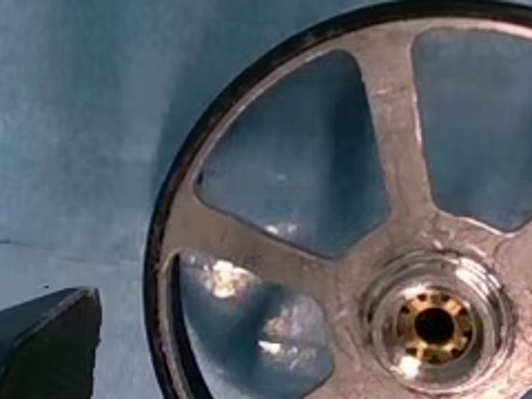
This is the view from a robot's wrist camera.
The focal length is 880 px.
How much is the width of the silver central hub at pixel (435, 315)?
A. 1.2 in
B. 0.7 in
B. 0.7 in
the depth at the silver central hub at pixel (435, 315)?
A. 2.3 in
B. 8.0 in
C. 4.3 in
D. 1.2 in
C. 4.3 in
